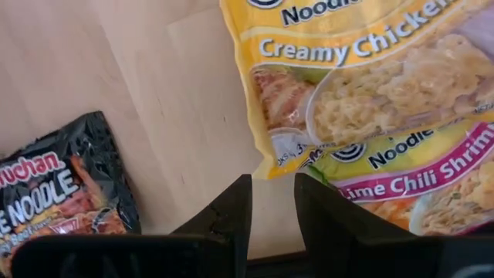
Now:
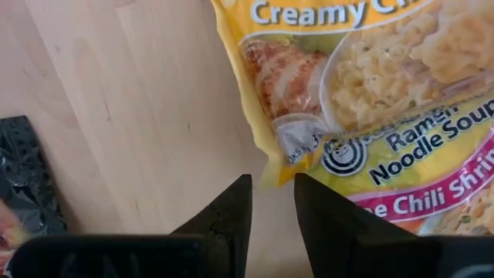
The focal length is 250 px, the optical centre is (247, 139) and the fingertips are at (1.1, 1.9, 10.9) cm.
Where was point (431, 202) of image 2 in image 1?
[424, 182]
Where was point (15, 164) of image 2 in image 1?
[95, 148]
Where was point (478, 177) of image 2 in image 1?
[467, 161]
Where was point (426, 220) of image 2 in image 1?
[420, 197]
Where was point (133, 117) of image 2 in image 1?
[180, 112]
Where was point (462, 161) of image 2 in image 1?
[450, 147]
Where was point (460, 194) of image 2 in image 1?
[450, 175]
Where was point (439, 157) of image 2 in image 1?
[430, 145]
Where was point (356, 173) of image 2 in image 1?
[357, 159]
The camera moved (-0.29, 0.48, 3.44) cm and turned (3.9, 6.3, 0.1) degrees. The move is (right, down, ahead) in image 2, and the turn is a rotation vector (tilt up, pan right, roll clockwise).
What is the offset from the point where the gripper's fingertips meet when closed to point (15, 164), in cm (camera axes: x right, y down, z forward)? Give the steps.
Same point in image 1: (95, 148)
Lens distortion: small
Without the rotation = (95, 148) rotated by (-3.9, -6.3, -0.1) degrees = (54, 167)
Parallax in x = 54 - 15 = 39 px
Pixels from centre = 54 - 247 = -193 px
Depth = (focal length * move right - pixels from centre * move ahead) / parallax = (250 * (-0.29) - (-193) * 3.44) / 39 = (-72.5 - (-663.92)) / 39 = 591.42 / 39 = 15.2 cm
Right of the camera ≈ -14.3 cm
Down from the camera ≈ 1.5 cm
From the fingertips = (right, down, depth) - fingertips = (-14.3, 1.5, 15.2) - (1.1, 1.9, 10.9) = (-15.4, -0.4, 4.3) cm
Between the fingers? no
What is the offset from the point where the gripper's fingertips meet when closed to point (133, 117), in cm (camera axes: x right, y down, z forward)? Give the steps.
Same point in image 1: (180, 112)
Lens distortion: small
Without the rotation = (180, 112) rotated by (-3.9, -6.3, -0.1) degrees = (150, 129)
Parallax in x = 150 - 133 = 17 px
Pixels from centre = 150 - 247 = -97 px
Depth = (focal length * move right - pixels from centre * move ahead) / parallax = (250 * (-0.29) - (-97) * 3.44) / 17 = (-72.5 - (-333.68)) / 17 = 261.18 / 17 = 15.4 cm
Right of the camera = (x - centre x) * depth / focal length = (133 - 247) * 15.4 / 250 = -7.0 cm
Down from the camera = (y - centre y) * depth / focal length = (117 - 139) * 15.4 / 250 = -1.4 cm
From the fingertips = (right, down, depth) - fingertips = (-7.0, -1.4, 15.4) - (1.1, 1.9, 10.9) = (-8.1, -3.3, 4.5) cm
Between the fingers? no
